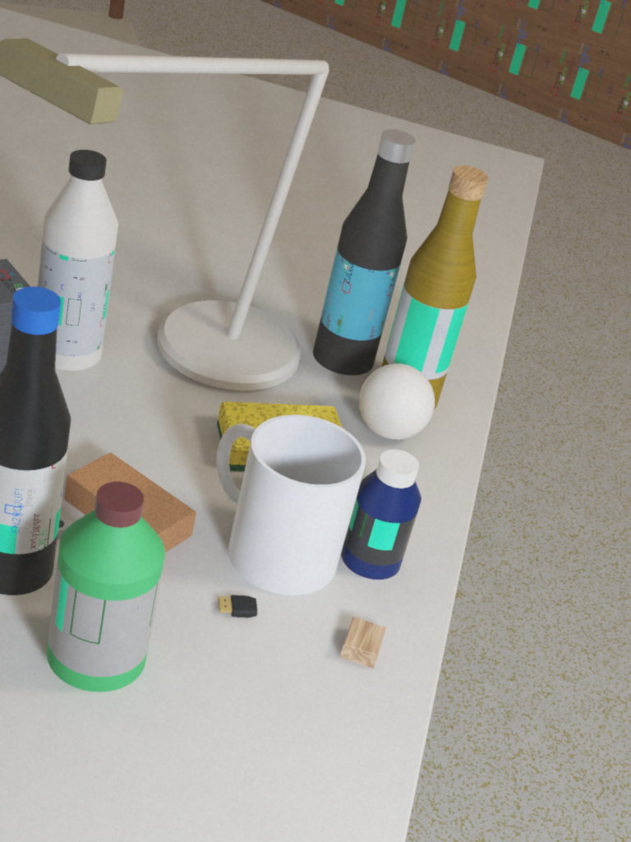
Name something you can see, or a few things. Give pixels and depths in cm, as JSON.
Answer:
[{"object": "mug", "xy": [285, 512], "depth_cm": 100.1}, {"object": "block", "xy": [362, 642], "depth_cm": 100.0}]

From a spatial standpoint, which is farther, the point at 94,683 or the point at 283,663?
the point at 283,663

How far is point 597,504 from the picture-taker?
2.511 metres

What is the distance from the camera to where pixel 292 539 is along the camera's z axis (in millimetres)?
1014

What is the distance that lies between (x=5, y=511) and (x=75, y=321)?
29.0cm

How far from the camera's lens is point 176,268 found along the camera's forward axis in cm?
140.0

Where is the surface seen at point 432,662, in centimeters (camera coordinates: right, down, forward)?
(8.6, 17.7, 101.9)

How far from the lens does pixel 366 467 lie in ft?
3.919

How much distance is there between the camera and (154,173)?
1559mm

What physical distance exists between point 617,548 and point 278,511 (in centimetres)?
153.0

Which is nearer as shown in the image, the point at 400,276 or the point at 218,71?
the point at 218,71

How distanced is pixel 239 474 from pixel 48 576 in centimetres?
20.9

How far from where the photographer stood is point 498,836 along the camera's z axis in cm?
185.9

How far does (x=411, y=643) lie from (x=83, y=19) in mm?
1950

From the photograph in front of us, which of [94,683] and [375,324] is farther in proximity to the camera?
[375,324]

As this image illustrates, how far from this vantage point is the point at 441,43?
13.280 ft

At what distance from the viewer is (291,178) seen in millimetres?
1220

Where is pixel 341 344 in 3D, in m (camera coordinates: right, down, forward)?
(0.024, -0.071, 1.286)
